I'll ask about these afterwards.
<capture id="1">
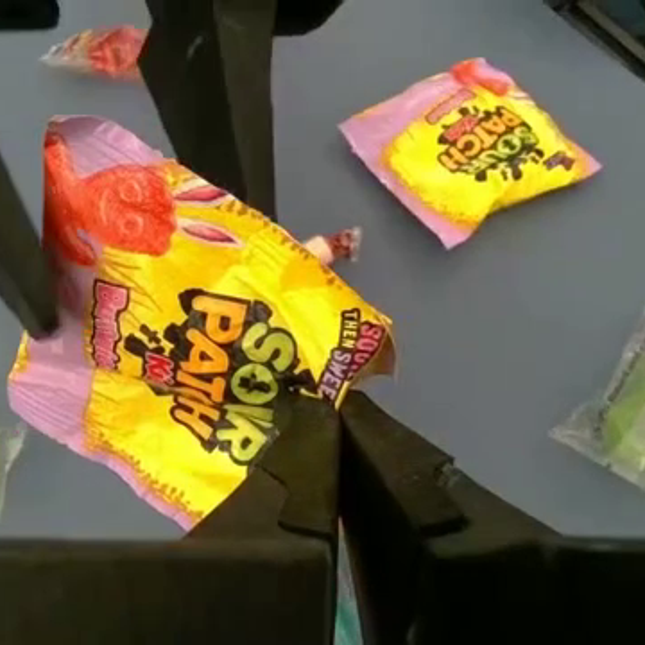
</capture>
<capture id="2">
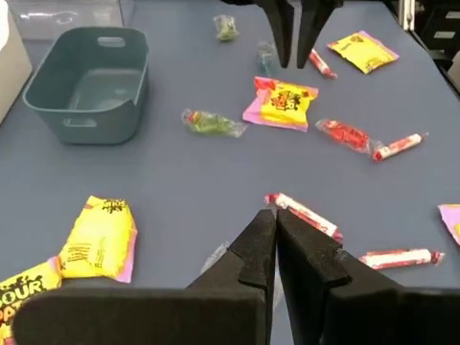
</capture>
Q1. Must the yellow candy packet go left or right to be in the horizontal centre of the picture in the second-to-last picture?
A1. left

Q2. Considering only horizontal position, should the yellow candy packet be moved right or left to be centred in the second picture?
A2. right

